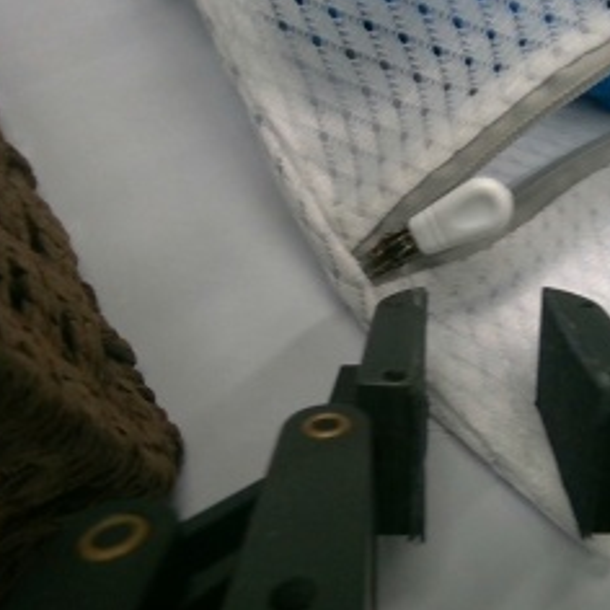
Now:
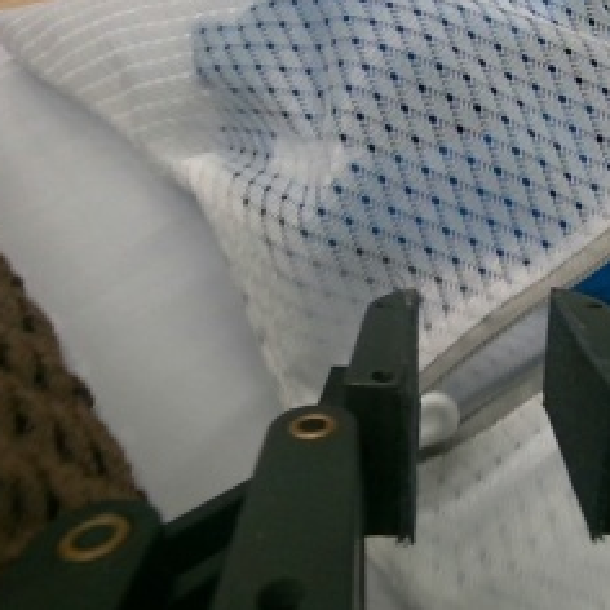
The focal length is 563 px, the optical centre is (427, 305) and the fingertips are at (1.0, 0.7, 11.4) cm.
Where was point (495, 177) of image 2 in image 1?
out of view
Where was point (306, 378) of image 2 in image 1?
[317, 162]
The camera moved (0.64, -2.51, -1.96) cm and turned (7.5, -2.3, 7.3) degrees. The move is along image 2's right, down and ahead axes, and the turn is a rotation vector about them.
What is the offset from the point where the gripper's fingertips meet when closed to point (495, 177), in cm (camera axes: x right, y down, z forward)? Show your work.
In image 1: out of view, so can't triangulate
Depth by eye ≈ 13.1 cm
Right of the camera = (x − centre x) × depth ÷ focal length = (495 − 427) × 13.1 ÷ 563 = 1.6 cm
Down from the camera = (y − centre y) × depth ÷ focal length = (177 − 305) × 13.1 ÷ 563 = -3.0 cm
From the fingertips = (right, down, depth) − fingertips = (1.6, -3.0, 13.1) − (1.0, 0.7, 11.4) = (0.6, -3.7, 1.7) cm
Would closing now pinch that exact spot? no
